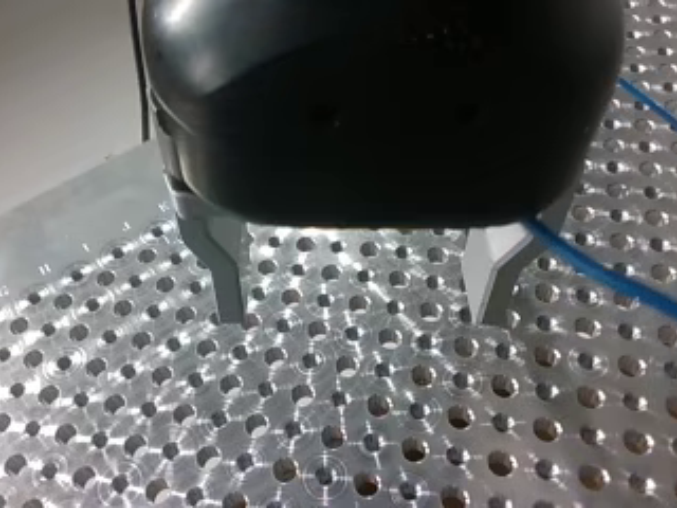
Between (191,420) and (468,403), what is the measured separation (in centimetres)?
10.1

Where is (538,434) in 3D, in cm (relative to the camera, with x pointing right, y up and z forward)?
(6.9, -6.2, 22.3)

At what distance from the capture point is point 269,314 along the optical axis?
0.261m

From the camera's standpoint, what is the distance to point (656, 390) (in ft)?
0.735

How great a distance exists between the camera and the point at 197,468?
22.3 cm

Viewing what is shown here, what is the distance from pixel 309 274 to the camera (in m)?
0.271

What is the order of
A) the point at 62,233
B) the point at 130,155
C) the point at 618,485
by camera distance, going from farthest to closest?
the point at 130,155 > the point at 62,233 > the point at 618,485

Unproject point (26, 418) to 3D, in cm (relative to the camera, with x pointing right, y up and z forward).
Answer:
(-12.0, -6.3, 24.1)

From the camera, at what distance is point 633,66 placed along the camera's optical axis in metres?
0.331

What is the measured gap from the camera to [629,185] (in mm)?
283

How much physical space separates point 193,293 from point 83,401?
61 millimetres

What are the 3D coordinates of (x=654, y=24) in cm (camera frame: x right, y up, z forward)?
(16.6, 12.1, 35.0)

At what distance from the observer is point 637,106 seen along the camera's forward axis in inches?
12.29

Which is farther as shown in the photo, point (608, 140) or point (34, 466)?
point (608, 140)

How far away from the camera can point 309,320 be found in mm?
257

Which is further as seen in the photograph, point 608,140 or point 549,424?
point 608,140

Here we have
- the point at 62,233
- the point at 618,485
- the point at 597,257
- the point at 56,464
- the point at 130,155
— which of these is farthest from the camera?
the point at 130,155

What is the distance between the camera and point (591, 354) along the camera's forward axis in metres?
0.235

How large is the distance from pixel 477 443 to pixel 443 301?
0.193 ft

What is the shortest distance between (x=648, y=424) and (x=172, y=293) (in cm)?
18.7

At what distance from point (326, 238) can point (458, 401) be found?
3.66 inches

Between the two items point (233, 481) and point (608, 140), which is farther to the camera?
point (608, 140)
